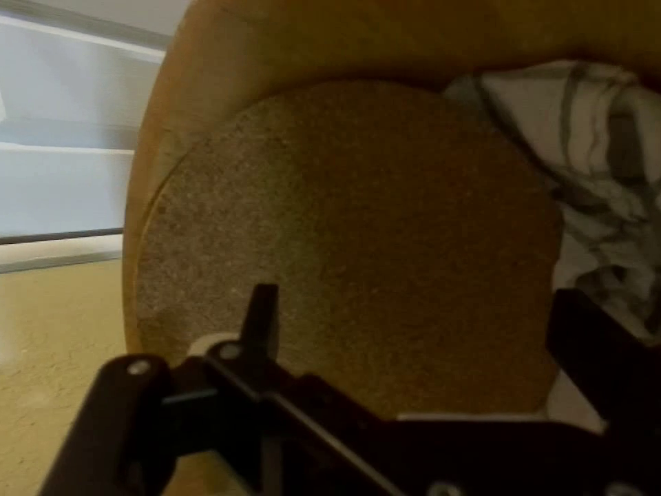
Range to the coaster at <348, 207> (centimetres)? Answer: 21 centimetres
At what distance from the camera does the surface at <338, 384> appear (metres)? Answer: 0.22 metres
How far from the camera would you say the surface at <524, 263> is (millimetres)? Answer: 220 millimetres
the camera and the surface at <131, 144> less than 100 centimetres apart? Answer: Yes
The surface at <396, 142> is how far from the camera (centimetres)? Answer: 21 centimetres
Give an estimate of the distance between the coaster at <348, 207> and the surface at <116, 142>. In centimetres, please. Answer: 63 centimetres
